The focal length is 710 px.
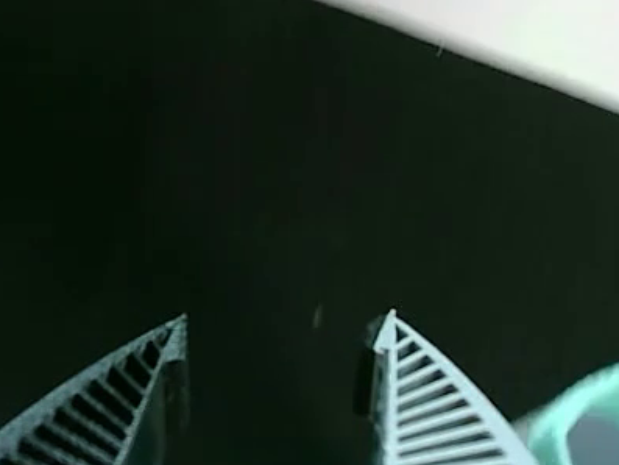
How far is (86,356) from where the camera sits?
30.5 cm

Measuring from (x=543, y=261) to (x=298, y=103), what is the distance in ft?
0.488

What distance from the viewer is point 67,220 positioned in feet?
1.047

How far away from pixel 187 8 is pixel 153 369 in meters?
0.286

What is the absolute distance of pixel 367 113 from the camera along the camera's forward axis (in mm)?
376

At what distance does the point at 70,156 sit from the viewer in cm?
32.8

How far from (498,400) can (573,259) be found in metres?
0.086

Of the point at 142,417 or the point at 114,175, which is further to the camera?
the point at 114,175

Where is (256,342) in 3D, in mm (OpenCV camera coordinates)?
(-24, 51, 327)

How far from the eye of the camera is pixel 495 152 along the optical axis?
15.34 inches

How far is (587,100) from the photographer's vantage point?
0.415 metres

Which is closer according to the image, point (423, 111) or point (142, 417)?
point (142, 417)

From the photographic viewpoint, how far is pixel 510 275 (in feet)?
1.217

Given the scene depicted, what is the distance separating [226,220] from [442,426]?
24.7 centimetres

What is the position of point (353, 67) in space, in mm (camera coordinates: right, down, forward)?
(23, -88, 382)

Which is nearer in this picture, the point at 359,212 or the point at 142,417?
the point at 142,417

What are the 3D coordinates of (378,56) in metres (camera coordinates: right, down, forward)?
(0.037, -0.095, 0.388)

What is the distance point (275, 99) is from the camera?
1.197 feet

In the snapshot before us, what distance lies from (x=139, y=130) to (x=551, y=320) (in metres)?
0.225

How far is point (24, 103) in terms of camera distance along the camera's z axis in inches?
12.97

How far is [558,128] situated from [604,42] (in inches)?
2.37
